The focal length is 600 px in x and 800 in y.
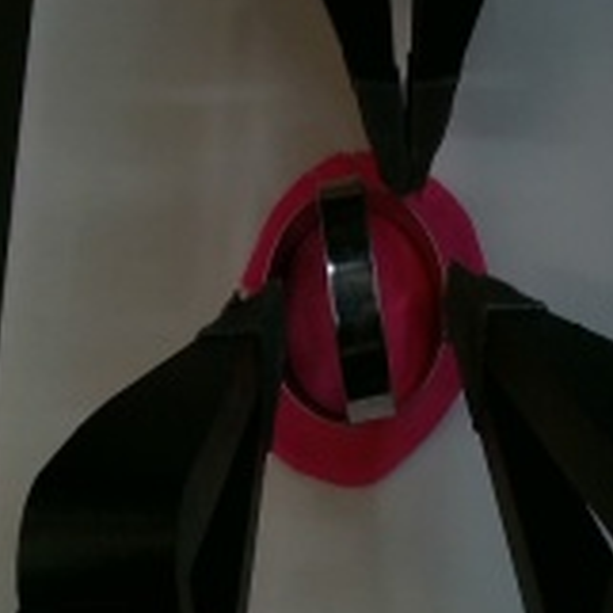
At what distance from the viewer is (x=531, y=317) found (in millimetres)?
110

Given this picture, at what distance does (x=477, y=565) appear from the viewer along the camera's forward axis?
20.3 centimetres

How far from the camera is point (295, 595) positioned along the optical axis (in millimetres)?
208

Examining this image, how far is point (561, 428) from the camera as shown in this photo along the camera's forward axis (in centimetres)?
8.8

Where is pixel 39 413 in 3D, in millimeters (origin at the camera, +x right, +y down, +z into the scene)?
(-94, 28, 219)

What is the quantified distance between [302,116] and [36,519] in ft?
0.531

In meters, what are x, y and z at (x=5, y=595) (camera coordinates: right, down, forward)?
(-0.103, 0.074, 0.216)

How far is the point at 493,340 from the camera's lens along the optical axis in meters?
0.114

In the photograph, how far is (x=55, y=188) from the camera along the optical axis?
22.3cm

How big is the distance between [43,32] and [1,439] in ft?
0.375

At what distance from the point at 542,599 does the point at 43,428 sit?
0.578 ft

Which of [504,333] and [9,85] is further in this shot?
[9,85]

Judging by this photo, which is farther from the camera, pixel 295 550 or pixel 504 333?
pixel 295 550

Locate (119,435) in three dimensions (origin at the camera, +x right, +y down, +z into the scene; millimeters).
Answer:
(-26, 13, 84)

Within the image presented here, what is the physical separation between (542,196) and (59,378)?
0.590 ft

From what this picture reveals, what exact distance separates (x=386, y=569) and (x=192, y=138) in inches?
5.23

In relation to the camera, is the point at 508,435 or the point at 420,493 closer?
the point at 508,435

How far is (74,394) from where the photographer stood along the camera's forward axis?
0.218m

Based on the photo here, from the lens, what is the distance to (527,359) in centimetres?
9.8

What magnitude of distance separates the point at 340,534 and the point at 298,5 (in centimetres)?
14.4

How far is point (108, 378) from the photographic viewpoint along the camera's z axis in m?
0.217
